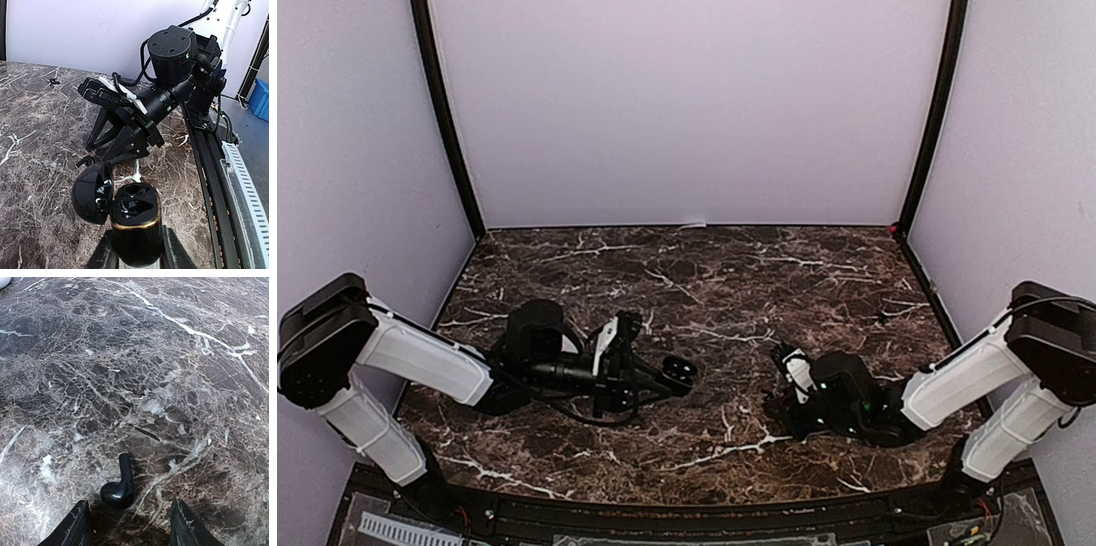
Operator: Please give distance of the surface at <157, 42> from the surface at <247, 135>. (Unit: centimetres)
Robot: Approximately 40.6 cm
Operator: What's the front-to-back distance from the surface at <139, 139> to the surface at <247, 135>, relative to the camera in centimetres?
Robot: Approximately 21.5 cm
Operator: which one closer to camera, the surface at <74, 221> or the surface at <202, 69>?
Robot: The surface at <74, 221>
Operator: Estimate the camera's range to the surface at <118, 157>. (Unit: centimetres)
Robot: Approximately 28.9 cm
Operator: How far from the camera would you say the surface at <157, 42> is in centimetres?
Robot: Approximately 23.2 cm
